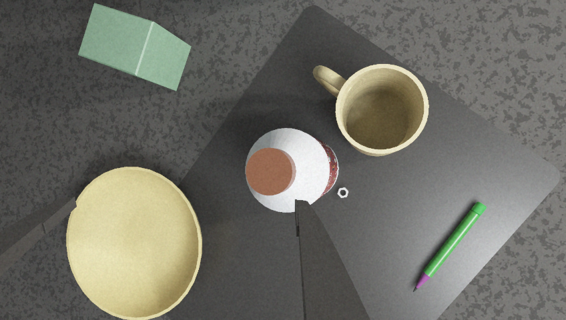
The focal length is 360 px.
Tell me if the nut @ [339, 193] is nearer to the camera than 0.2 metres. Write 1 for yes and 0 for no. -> 0
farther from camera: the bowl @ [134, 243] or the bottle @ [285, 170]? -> bowl
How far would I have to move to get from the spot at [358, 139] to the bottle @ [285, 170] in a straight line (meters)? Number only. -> 0.160
